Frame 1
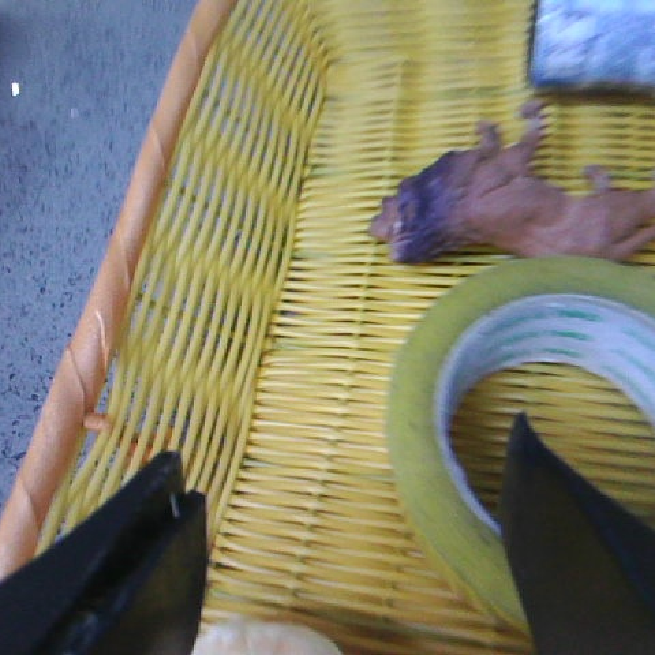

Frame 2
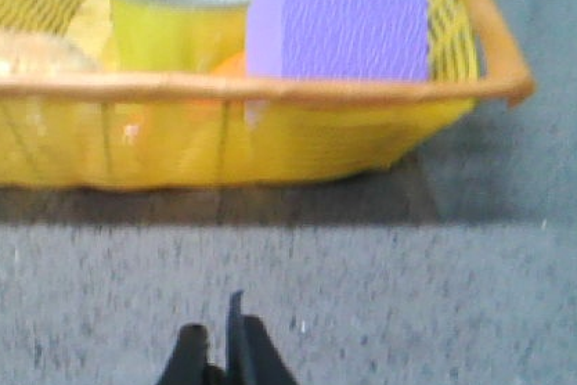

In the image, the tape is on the left.
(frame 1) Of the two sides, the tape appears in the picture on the right.
